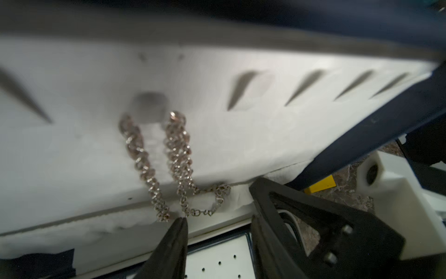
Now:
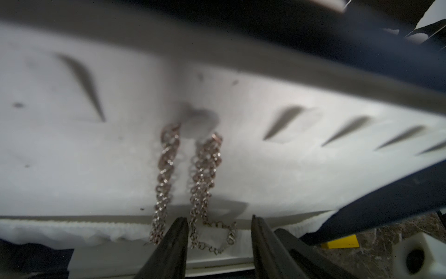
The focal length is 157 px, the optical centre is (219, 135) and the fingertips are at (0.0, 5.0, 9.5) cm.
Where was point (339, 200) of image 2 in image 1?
[313, 150]
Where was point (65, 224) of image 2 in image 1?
[54, 228]
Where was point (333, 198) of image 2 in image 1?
[307, 150]
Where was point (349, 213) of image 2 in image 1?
[324, 157]
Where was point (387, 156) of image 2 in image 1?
[346, 103]
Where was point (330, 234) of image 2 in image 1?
[311, 178]
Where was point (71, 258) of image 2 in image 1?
[74, 257]
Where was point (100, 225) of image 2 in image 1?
[92, 220]
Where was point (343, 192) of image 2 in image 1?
[315, 142]
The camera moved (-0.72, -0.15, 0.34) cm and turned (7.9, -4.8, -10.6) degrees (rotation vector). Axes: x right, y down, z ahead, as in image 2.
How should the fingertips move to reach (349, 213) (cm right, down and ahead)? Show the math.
Same point in image 1: (324, 157)
Lens distortion: small
Corrected for the turn = (324, 157) rotated by (-7.9, 4.8, 10.6) degrees = (340, 204)
Shift in x = 340 - 349 = -9 px, too small to triangulate
Depth ≈ 12.4 cm
Right of the camera ≈ 10.4 cm
Down from the camera ≈ 5.8 cm
From the fingertips = (right, down, depth) - fingertips = (10.4, 5.8, 12.4) - (0.0, 5.0, 9.5) = (10.4, 0.8, 2.9) cm
Between the fingers? no
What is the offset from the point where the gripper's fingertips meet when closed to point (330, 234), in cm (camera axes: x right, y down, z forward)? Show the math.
Same point in image 1: (311, 178)
Lens distortion: small
Corrected for the turn = (311, 178) rotated by (-7.9, 4.8, 10.6) degrees = (323, 225)
Shift in y = 225 - 234 = -9 px, too small to triangulate
Depth ≈ 13.6 cm
Right of the camera ≈ 9.7 cm
Down from the camera ≈ 8.1 cm
From the fingertips = (right, down, depth) - fingertips = (9.7, 8.1, 13.6) - (0.0, 5.0, 9.5) = (9.7, 3.1, 4.1) cm
Between the fingers? no
